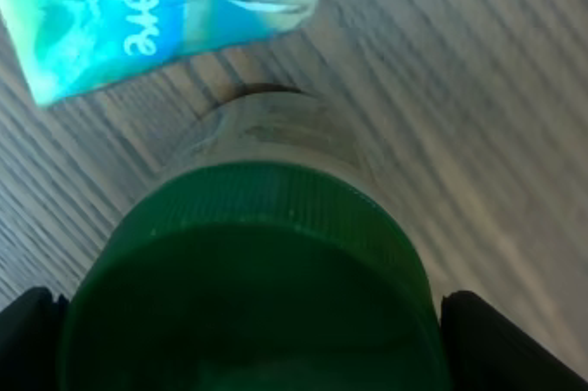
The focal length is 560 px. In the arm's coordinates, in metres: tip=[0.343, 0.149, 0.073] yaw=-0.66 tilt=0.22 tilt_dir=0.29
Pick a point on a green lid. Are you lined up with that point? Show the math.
Green lid: pixel (251, 322)
Going straight down, the gripper lands at: (267, 321)
Gap right in the image ~ -0.005 m
Gap up in the image ~ 0.009 m
Image right, in the arm's axes = (cos(yaw), sin(yaw)) = (cos(-0.66), sin(-0.66)) = (0.790, -0.613)
Image up, in the arm's axes = (-sin(yaw), cos(yaw)) = (0.613, 0.790)
Move = gap right * image right + gap up * image up = -0.005 * (0.790, -0.613) + 0.009 * (0.613, 0.790) = (0.002, 0.010) m
Goal = tip + move = (0.343, 0.149) + (0.002, 0.010) = (0.345, 0.159) m
Distance to move = sqrt(0.002**2 + 0.010**2) = 0.010 m
Lined up (within 0.02 m)? 0.010 < 0.02, so yes
